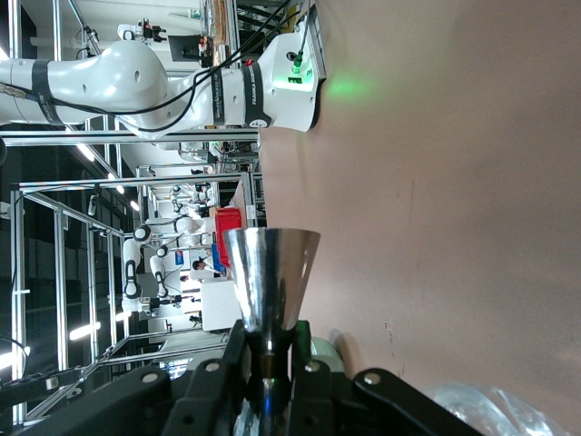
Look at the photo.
At what distance from the camera does the jigger near <272, 268> appear?
[A] 196 millimeters [B] 130 millimeters
Answer: [B] 130 millimeters
Estimate the camera's range to the point at <284, 334>.
[A] 96 millimeters [B] 269 millimeters [C] 135 millimeters [D] 191 millimeters
Answer: [C] 135 millimeters
Between the point at <524, 299> and the point at <356, 288>, which is at greater depth?
[A] the point at <524, 299> [B] the point at <356, 288>
Answer: [B] the point at <356, 288>
Estimate how far from the lens the point at <530, 27> is.
[A] 492 millimeters [B] 937 millimeters [C] 259 millimeters
Answer: [C] 259 millimeters
How much farther into the scene does the point at <318, 120> lie than the point at <438, 14>?
[A] 374 millimeters [B] 201 millimeters [C] 108 millimeters
Answer: [A] 374 millimeters
How much distance separates the camera from the point at <428, 113>?
[A] 379 millimeters [B] 807 millimeters
Answer: [A] 379 millimeters
Calculate the distance from the jigger near <272, 268> to the point at <530, 27>.
[A] 163 millimeters [B] 276 millimeters
Answer: [B] 276 millimeters
